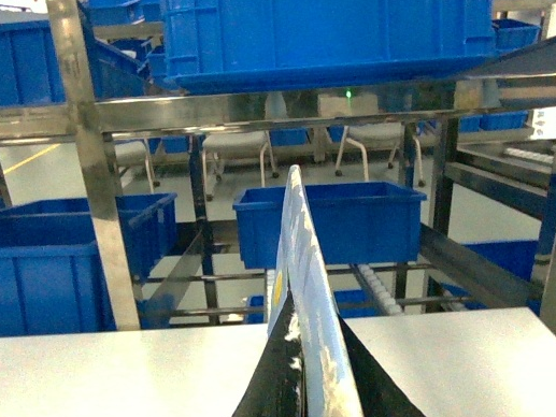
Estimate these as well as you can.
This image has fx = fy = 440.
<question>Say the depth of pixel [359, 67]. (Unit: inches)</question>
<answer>20.8 in</answer>
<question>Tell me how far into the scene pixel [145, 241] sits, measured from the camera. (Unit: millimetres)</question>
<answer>1036 mm</answer>
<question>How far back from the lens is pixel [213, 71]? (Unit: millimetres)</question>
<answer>527 mm</answer>
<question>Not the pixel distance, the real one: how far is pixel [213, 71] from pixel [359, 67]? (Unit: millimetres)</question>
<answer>179 mm</answer>
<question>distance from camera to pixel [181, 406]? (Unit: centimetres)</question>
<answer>52.2 cm</answer>
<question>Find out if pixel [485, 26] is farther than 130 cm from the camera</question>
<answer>no</answer>
